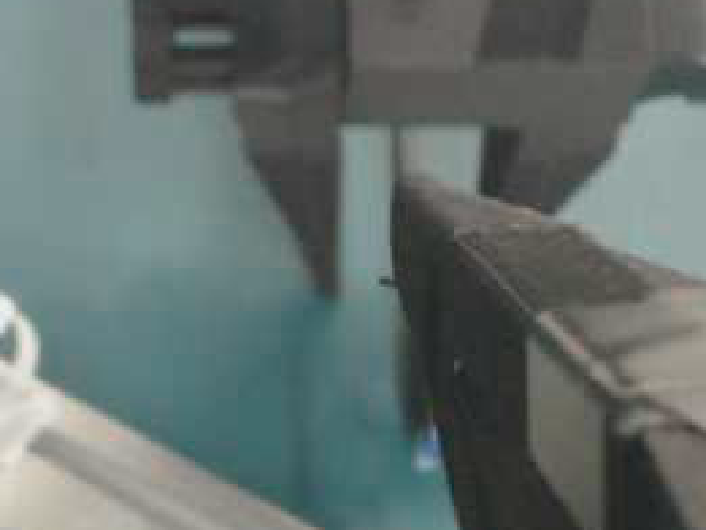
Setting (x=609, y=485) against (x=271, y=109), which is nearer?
(x=609, y=485)

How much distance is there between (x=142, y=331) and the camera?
1.548ft

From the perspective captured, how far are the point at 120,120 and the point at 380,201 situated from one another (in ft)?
0.274

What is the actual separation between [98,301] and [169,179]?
1.94 inches

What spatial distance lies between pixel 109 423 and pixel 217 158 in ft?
0.385

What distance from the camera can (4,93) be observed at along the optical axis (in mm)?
524

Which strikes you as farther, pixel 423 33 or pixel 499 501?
pixel 423 33

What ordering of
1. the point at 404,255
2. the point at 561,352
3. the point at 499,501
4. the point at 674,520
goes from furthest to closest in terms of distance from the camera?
the point at 404,255 → the point at 499,501 → the point at 561,352 → the point at 674,520

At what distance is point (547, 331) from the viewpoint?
12.0 cm

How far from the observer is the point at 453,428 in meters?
0.149

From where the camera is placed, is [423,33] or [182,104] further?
[182,104]

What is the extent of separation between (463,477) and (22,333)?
271mm

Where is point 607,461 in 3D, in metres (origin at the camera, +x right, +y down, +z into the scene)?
(0.016, 0.012, 0.112)

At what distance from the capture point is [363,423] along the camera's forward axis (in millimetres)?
460

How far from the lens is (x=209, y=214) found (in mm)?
500

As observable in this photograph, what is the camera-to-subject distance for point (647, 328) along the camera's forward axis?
0.116 meters

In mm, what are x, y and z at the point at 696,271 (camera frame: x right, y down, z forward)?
(97, 2, 502)

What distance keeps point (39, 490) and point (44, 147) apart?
0.138 meters

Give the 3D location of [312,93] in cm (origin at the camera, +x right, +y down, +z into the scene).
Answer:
(-0.8, -3.5, 35.3)

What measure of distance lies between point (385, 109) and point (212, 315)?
0.143 metres

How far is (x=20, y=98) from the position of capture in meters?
0.522

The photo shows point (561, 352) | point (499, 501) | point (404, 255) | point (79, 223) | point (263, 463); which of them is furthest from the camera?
point (79, 223)

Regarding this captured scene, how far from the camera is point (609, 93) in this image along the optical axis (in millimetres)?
352
